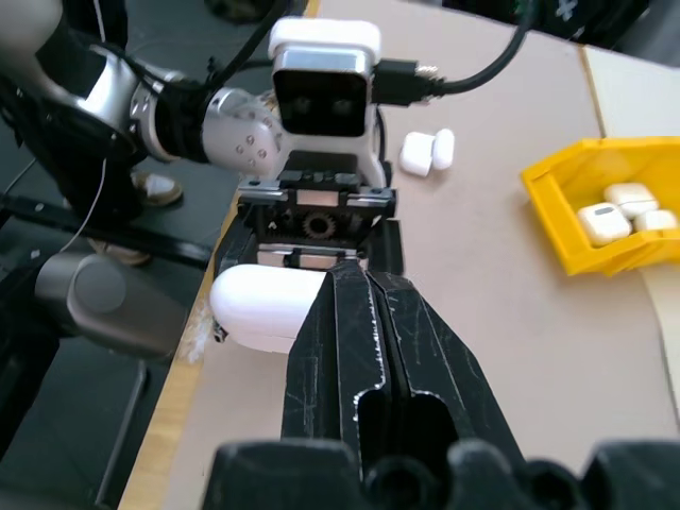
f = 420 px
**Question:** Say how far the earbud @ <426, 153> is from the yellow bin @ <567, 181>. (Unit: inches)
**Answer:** Somewhere around 6.0 in.

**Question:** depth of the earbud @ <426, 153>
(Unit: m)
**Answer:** About 0.428 m from the camera.

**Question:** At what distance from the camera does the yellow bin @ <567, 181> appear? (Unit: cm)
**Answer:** 43.5 cm, roughly.

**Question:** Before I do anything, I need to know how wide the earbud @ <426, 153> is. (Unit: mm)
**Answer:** That'd be about 53 mm.

